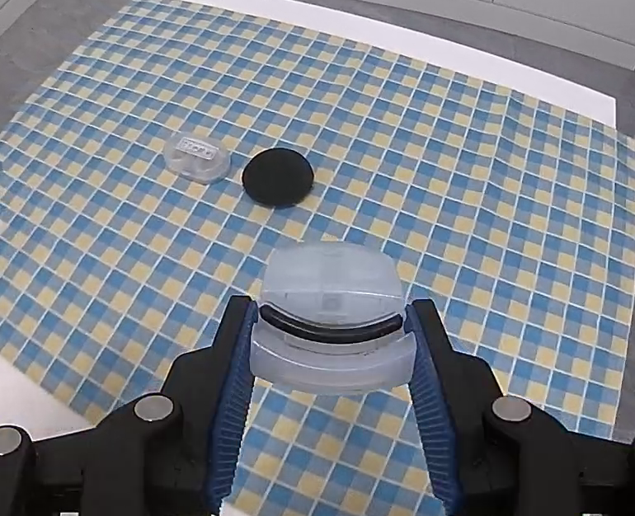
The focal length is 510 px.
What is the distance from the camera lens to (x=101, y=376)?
329 millimetres

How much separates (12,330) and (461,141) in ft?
1.327

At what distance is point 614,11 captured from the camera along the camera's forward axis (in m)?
1.001

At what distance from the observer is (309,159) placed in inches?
16.31

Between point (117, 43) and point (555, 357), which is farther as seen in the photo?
point (117, 43)

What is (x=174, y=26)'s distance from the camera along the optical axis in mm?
503

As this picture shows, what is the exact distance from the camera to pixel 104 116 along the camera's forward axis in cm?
44.0

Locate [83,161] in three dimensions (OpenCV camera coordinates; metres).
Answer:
(-0.210, -0.081, 0.416)

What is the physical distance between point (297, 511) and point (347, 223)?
0.695ft

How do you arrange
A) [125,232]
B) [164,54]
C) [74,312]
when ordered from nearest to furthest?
[74,312]
[125,232]
[164,54]

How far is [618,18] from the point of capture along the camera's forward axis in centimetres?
101.4

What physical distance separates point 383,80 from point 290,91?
9.0cm

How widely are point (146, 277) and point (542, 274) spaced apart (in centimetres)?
29.8

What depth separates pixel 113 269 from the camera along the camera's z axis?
1.205 feet

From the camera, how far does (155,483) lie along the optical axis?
2.70 inches

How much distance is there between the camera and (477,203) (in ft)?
1.286

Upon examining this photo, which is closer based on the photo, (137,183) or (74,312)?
(74,312)

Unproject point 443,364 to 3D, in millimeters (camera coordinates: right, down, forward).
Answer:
(24, 21, 94)

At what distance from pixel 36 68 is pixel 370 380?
1.389 metres

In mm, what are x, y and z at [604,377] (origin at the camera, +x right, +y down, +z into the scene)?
(206, 94, 321)

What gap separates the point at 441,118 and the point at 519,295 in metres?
0.179

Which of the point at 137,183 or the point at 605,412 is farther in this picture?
the point at 137,183

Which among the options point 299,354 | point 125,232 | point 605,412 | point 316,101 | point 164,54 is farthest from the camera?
point 164,54
